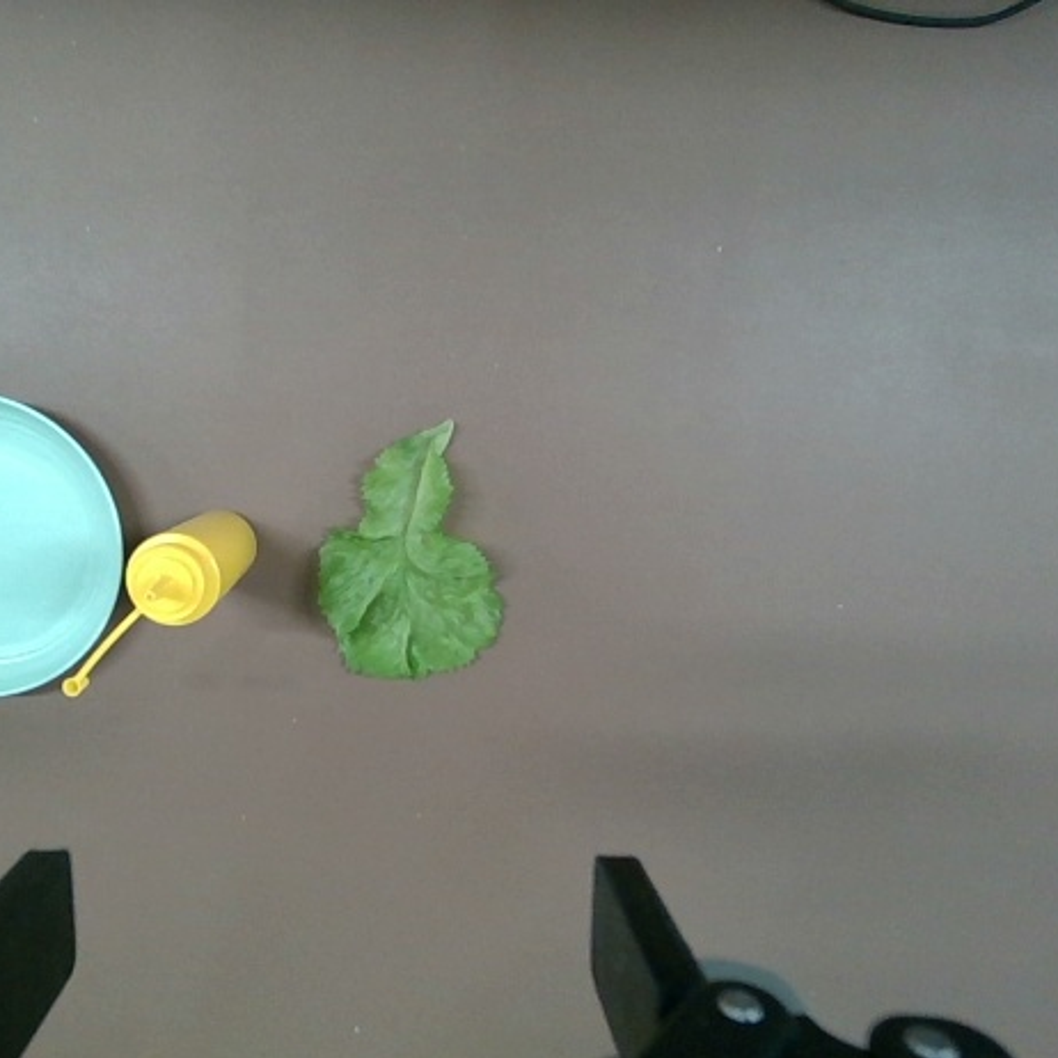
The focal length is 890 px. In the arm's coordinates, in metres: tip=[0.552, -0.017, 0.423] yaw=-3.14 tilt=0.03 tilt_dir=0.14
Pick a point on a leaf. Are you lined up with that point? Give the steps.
Leaf: pixel (411, 605)
Going straight down, the gripper lands at: (394, 569)
Offset right in the picture ~ 0.010 m
Offset up in the picture ~ -0.024 m
Picture right, in the arm's axes = (cos(yaw), sin(yaw)) = (cos(-3.14), sin(-3.14)) = (-1.000, -0.002)
Picture up, in the arm's axes = (-sin(yaw), cos(yaw)) = (0.002, -1.000)
Move = offset right * picture right + offset up * picture up = 0.010 * (-1.000, -0.002) + (-0.024) * (0.002, -1.000) = (-0.010, 0.024) m
Target = tip + move = (0.552, -0.017) + (-0.010, 0.024) = (0.542, 0.007) m
Distance to move = sqrt((-0.010)**2 + 0.024**2) = 0.026 m
Lined up (within 0.02 m)? 0.026 >= 0.02, so no
